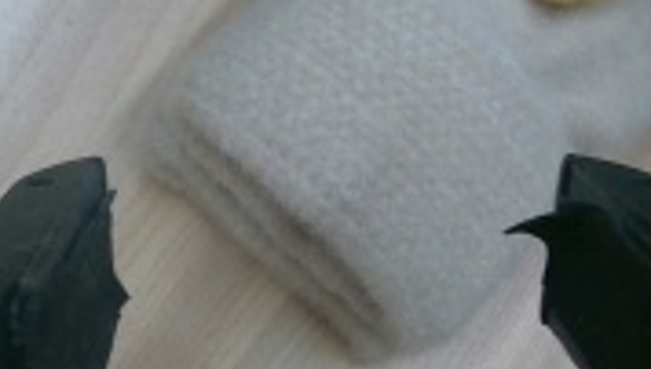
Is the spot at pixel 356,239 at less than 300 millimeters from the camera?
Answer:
yes
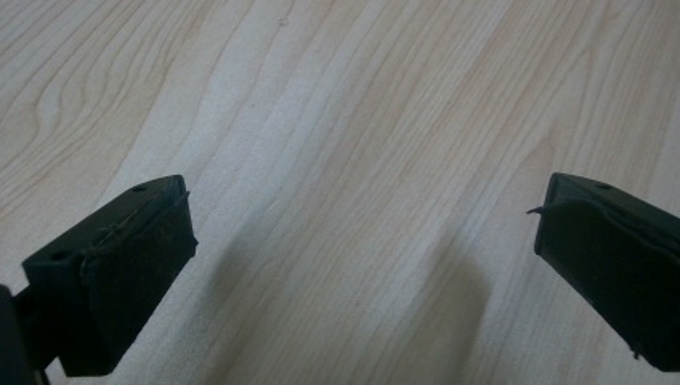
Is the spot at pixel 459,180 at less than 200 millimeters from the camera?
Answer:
yes
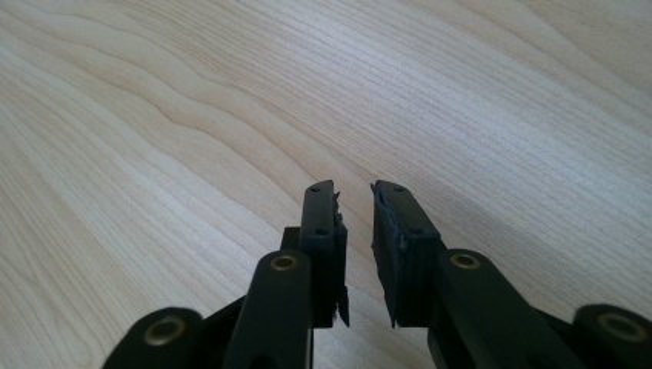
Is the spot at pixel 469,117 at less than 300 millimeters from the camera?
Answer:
yes
